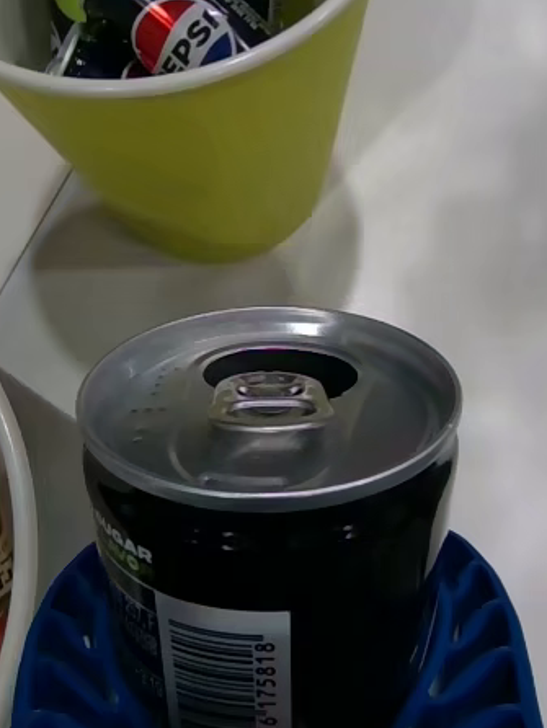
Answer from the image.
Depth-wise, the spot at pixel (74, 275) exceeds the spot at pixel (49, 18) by 4 inches.
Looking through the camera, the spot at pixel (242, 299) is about 17 inches away.
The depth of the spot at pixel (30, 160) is 18 inches.
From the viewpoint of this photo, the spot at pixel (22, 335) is 17 inches away.
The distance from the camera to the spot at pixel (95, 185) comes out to 13 inches.
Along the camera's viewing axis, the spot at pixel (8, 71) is 8 inches out.
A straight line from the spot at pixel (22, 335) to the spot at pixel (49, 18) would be 8 inches long.
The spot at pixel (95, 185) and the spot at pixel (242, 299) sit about 5 inches from each other.
